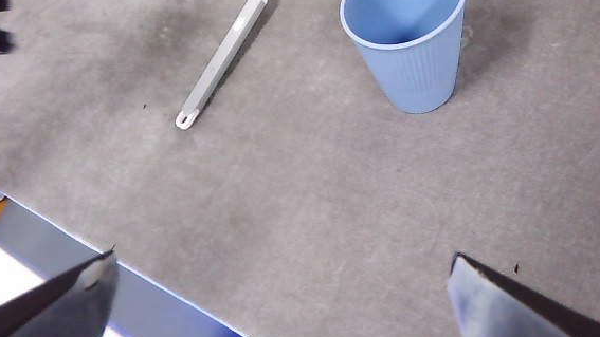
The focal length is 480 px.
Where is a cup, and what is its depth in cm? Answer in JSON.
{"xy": [405, 25], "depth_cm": 38.4}
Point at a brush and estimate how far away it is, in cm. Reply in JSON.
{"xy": [232, 40], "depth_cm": 49.3}
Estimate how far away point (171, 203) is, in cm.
45.5
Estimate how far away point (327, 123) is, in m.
0.43
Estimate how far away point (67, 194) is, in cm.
51.0
